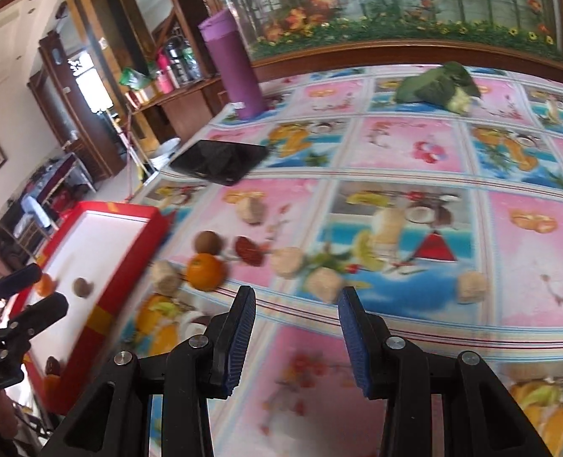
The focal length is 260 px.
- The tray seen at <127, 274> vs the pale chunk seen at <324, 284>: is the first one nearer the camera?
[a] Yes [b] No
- [b] No
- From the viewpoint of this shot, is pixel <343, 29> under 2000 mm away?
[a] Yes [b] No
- [a] Yes
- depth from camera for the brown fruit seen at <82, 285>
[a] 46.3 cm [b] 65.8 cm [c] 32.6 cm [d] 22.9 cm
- [d] 22.9 cm
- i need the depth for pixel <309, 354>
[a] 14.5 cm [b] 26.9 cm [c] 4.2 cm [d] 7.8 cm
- [a] 14.5 cm
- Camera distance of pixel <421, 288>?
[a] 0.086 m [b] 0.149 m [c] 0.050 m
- [b] 0.149 m
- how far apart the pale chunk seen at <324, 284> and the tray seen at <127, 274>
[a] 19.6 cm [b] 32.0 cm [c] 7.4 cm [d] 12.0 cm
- [a] 19.6 cm
